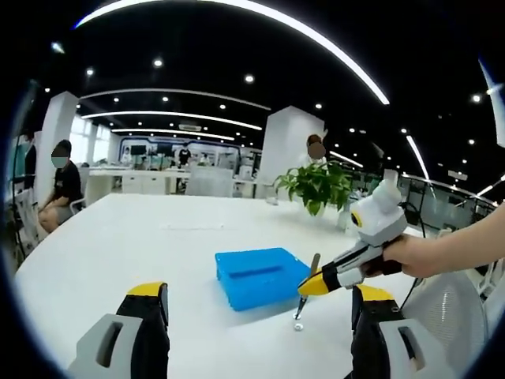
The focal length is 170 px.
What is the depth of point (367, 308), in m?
0.062
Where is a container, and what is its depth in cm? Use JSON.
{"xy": [256, 275], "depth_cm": 34.5}
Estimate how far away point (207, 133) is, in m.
4.628
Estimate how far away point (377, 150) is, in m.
1.586
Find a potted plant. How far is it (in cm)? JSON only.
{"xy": [316, 185], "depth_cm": 69.7}
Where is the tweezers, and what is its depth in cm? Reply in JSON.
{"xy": [313, 269], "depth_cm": 22.7}
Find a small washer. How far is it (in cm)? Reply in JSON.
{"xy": [298, 324], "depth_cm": 21.8}
